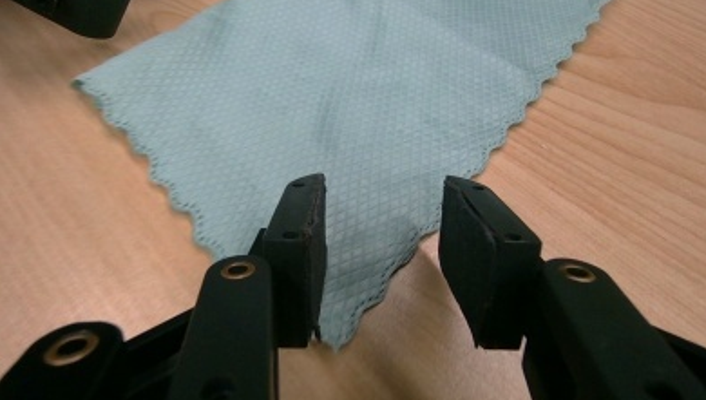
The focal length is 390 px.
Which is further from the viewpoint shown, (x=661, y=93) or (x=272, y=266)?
(x=661, y=93)

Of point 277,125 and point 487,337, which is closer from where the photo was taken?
point 487,337

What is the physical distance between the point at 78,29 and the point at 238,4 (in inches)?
2.48

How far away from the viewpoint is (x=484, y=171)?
0.434 feet

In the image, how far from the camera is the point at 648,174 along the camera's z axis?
0.438ft

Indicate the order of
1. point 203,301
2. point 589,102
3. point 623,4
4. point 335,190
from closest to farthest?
point 203,301
point 335,190
point 589,102
point 623,4

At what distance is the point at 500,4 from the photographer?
17.9 centimetres

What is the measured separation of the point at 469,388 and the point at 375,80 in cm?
10.8

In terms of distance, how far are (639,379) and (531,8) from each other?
178 mm

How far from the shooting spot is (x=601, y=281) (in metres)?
0.064

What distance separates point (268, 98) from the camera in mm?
145

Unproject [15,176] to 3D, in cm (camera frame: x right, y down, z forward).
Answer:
(-10.9, -0.8, 12.6)

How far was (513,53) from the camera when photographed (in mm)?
159

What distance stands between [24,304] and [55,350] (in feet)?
0.230

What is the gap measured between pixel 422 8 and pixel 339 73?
55 mm

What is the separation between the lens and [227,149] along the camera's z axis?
0.133 m

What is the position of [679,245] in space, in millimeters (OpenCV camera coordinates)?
(100, 14, 120)

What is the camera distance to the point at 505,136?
0.458ft

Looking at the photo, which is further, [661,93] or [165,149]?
[661,93]

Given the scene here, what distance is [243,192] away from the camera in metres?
0.125

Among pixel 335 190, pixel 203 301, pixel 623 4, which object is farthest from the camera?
pixel 623 4

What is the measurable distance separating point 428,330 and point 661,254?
77mm

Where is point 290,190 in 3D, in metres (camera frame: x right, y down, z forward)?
(-0.014, -0.002, 0.089)
